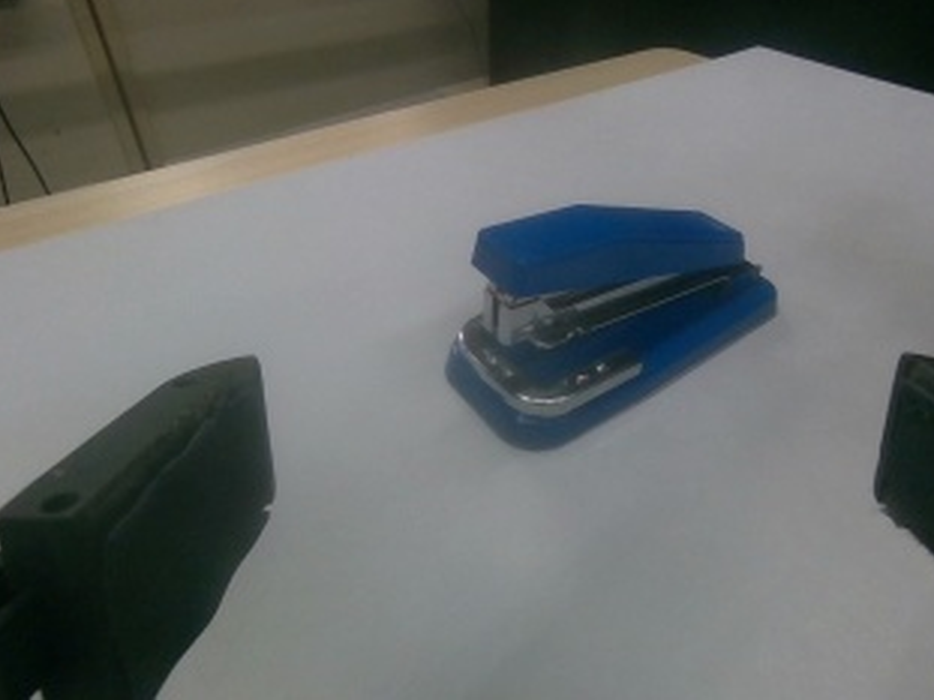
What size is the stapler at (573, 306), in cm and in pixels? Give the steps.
Physical span ≈ 11.6 cm
Edges: (451, 384), (713, 219)
Span in the image = √((713 − 451)² + (384 − 219)²) = 310 px
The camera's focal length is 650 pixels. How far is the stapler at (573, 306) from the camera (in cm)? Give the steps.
Depth = focal length × physical span / span in the image = 650 × 11.6 / 310 = 24.3 cm
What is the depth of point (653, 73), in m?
0.565
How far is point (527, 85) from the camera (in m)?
0.540
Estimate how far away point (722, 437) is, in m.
0.215
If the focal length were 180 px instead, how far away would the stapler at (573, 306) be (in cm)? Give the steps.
Depth = focal length × physical span / span in the image = 180 × 11.6 / 310 = 6.7 cm
